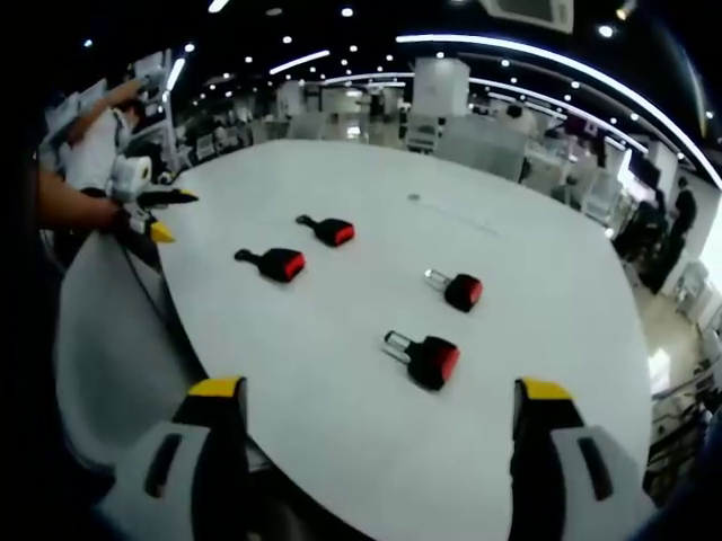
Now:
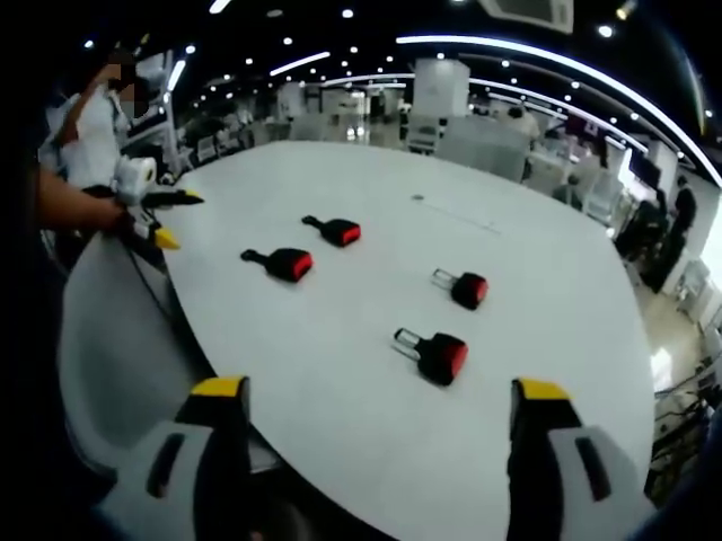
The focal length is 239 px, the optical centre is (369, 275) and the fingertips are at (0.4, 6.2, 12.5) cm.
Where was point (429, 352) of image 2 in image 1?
[420, 355]
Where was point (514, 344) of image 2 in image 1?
[509, 346]
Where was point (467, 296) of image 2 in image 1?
[461, 298]
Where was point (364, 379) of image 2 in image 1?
[355, 382]
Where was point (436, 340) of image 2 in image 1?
[426, 344]
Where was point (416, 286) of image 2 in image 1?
[410, 288]
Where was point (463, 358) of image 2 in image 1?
[454, 362]
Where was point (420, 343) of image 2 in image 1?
[410, 346]
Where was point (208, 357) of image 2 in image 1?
[200, 360]
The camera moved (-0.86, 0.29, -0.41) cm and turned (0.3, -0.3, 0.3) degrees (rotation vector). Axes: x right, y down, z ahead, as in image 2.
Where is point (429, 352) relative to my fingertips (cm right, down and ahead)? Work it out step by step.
Same point in image 1: (420, 355)
Lens distortion: small
Without the rotation = (420, 355) rotated by (-0.3, 0.3, -0.3) degrees = (422, 356)
Parallax in x = 422 - 429 = -7 px, too small to triangulate
Depth by eye ≈ 24.5 cm
Right of the camera ≈ 6.6 cm
Down from the camera ≈ 8.4 cm
From the fingertips = (right, down, depth) - fingertips = (6.6, 8.4, 24.5) - (0.4, 6.2, 12.5) = (6.2, 2.2, 12.0) cm
Would the fingertips close on that exact spot? no
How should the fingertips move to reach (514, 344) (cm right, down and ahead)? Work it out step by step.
Same point in image 1: (509, 346)
Lens distortion: too large to triangulate
Depth by eye ≈ 27.0 cm
Right of the camera ≈ 19.7 cm
Down from the camera ≈ 9.4 cm
From the fingertips = (right, down, depth) - fingertips = (19.7, 9.4, 27.0) - (0.4, 6.2, 12.5) = (19.3, 3.2, 14.5) cm
Would the fingertips close on that exact spot? no
